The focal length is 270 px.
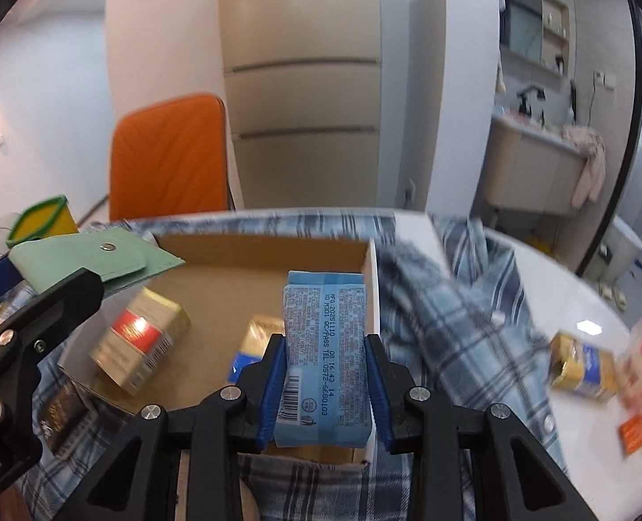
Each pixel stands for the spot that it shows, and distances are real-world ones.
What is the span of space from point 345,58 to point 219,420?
3.056 ft

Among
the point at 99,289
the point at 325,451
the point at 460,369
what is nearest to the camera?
the point at 99,289

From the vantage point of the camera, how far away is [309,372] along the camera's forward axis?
10.5 cm

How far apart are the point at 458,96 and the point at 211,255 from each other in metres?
1.031

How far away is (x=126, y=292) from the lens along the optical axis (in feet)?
0.733

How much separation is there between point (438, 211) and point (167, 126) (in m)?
1.092

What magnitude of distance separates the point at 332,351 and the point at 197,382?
0.130 meters

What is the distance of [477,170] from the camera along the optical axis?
3.250ft

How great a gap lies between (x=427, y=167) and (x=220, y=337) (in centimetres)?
110.6

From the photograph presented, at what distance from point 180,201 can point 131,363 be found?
0.371m

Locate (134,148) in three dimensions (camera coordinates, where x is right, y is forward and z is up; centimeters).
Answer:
(-38.8, 43.7, 23.7)

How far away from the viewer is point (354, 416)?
98 millimetres

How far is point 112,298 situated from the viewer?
0.668 feet

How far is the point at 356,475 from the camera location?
0.125 m

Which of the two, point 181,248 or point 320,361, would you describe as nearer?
point 320,361

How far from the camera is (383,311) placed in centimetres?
22.1

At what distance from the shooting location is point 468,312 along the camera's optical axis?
189mm

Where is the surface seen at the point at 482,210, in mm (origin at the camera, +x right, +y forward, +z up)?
(1023, 1502, 330)

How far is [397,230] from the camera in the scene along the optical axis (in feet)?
1.101

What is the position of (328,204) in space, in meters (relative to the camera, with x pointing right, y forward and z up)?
(0.027, 1.024, 0.214)

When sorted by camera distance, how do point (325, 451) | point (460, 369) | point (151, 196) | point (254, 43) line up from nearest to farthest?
point (325, 451), point (460, 369), point (151, 196), point (254, 43)

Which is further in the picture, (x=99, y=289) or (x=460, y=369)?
(x=460, y=369)
